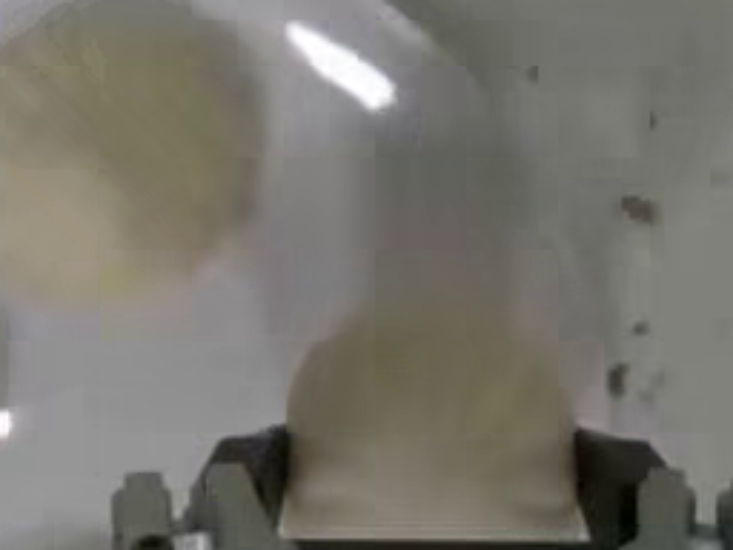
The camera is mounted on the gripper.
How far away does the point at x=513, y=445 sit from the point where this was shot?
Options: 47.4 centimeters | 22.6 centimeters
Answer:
22.6 centimeters
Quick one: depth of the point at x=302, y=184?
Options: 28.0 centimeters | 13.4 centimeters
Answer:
28.0 centimeters
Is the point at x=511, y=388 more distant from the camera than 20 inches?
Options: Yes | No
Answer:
No
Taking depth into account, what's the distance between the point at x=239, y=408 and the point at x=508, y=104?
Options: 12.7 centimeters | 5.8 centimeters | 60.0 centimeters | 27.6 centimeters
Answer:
12.7 centimeters
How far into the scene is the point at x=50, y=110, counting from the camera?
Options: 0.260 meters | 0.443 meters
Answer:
0.260 meters
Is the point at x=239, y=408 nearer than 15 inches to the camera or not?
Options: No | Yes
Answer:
Yes
